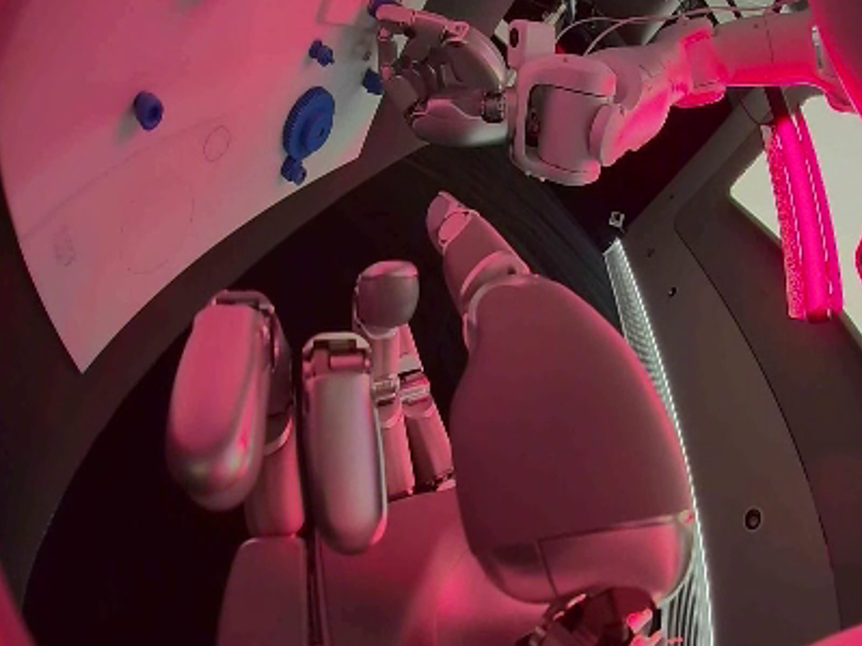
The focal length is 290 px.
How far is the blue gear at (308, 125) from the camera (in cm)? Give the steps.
True size ≈ 5.7 cm
Opposite edges: (293, 156), (326, 90)
Size in the image = √((326 − 293)² + (156 − 90)²) = 74 px
Depth = focal length × true size ÷ size in the image = 290 × 5.7 ÷ 74 = 22.3 cm
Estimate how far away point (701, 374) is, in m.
1.38
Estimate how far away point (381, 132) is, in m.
0.45
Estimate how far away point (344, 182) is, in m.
0.43
